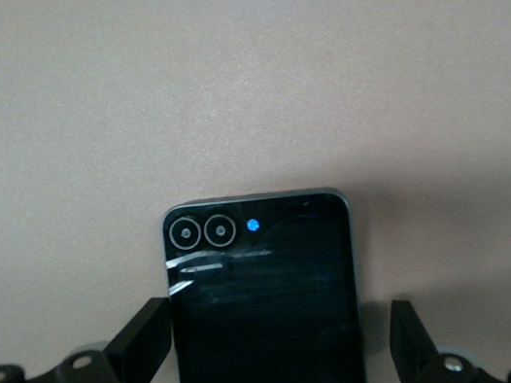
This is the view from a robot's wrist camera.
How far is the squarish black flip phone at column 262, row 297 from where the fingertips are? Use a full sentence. From the fingertips, the distance to the squarish black flip phone at column 262, row 297 comes to 0.031 m.
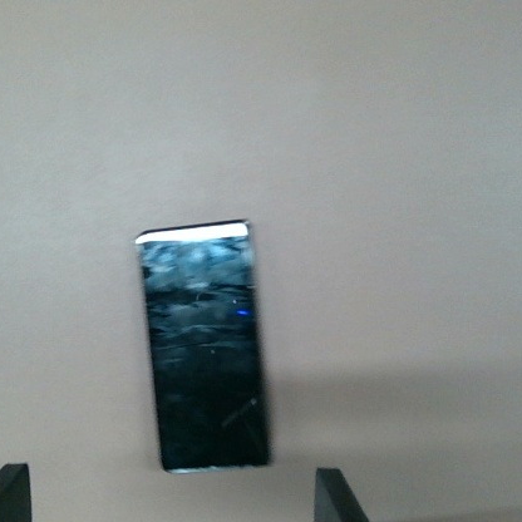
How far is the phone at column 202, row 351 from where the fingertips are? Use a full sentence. From the fingertips, the distance to the phone at column 202, row 351 comes to 0.149 m.
